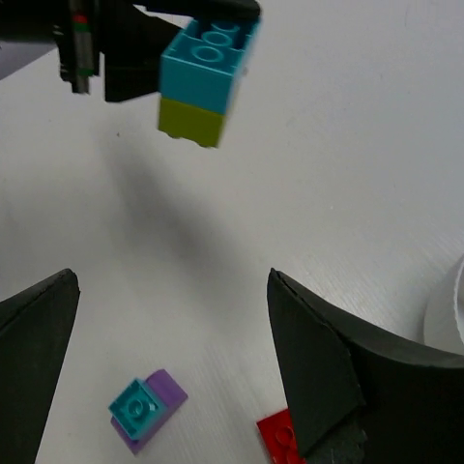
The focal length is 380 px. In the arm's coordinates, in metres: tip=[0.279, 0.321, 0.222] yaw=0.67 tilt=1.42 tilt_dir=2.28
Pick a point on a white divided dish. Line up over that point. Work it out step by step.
White divided dish: at (456, 321)
Where the gripper would land: (236, 375)
Offset right in the image ≈ 0.138 m
Offset up in the image ≈ 0.007 m
Image right, in the arm's axes = (cos(yaw), sin(yaw)) = (cos(0.67), sin(0.67)) = (0.784, 0.621)
Image up, in the arm's axes = (-sin(yaw), cos(yaw)) = (-0.621, 0.784)
Move = offset right × image right + offset up × image up = 0.138 × (0.784, 0.621) + 0.007 × (-0.621, 0.784) = (0.104, 0.091) m
Goal = tip + move = (0.279, 0.321) + (0.104, 0.091) = (0.383, 0.412) m
Distance to move = √(0.104² + 0.091²) = 0.138 m
Lined up before the move (within 0.02 m)? 0.138 ≥ 0.02, so no
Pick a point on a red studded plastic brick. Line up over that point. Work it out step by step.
Red studded plastic brick: at (276, 432)
Where the gripper would land: (236, 375)
Offset right in the image ≈ 0.029 m
Offset up in the image ≈ -0.045 m
Image right, in the arm's axes = (cos(yaw), sin(yaw)) = (cos(0.67), sin(0.67)) = (0.784, 0.621)
Image up, in the arm's axes = (-sin(yaw), cos(yaw)) = (-0.621, 0.784)
Move = offset right × image right + offset up × image up = 0.029 × (0.784, 0.621) + (-0.045) × (-0.621, 0.784) = (0.051, -0.017) m
Goal = tip + move = (0.279, 0.321) + (0.051, -0.017) = (0.330, 0.304) m
Distance to move = √(0.051² + (-0.017)²) = 0.054 m
Lined up before the move (within 0.02 m)? 0.054 ≥ 0.02, so no
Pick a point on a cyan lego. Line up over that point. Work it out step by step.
Cyan lego: at (203, 62)
Where the gripper would land: (236, 375)
Offset right in the image ≈ 0.021 m (measured parallel to the ground, though from here the point appears left of the landing spot)
Offset up in the image ≈ 0.079 m
Image right, in the arm's axes = (cos(yaw), sin(yaw)) = (cos(0.67), sin(0.67)) = (0.784, 0.621)
Image up, in the arm's axes = (-sin(yaw), cos(yaw)) = (-0.621, 0.784)
Move = offset right × image right + offset up × image up = 0.021 × (0.784, 0.621) + 0.079 × (-0.621, 0.784) = (-0.033, 0.075) m
Goal = tip + move = (0.279, 0.321) + (-0.033, 0.075) = (0.246, 0.396) m
Distance to move = √((-0.033)² + 0.075²) = 0.082 m
Lined up before the move (within 0.02 m)? 0.082 ≥ 0.02, so no
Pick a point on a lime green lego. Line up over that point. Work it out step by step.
Lime green lego: at (197, 125)
Where the gripper would land: (236, 375)
Offset right in the image ≈ 0.013 m (measured parallel to the ground, though from here the point appears left of the landing spot)
Offset up in the image ≈ 0.069 m
Image right, in the arm's axes = (cos(yaw), sin(yaw)) = (cos(0.67), sin(0.67)) = (0.784, 0.621)
Image up, in the arm's axes = (-sin(yaw), cos(yaw)) = (-0.621, 0.784)
Move = offset right × image right + offset up × image up = 0.013 × (0.784, 0.621) + 0.069 × (-0.621, 0.784) = (-0.033, 0.062) m
Goal = tip + move = (0.279, 0.321) + (-0.033, 0.062) = (0.246, 0.383) m
Distance to move = √((-0.033)² + 0.062²) = 0.070 m
Lined up before the move (within 0.02 m)? 0.070 ≥ 0.02, so no
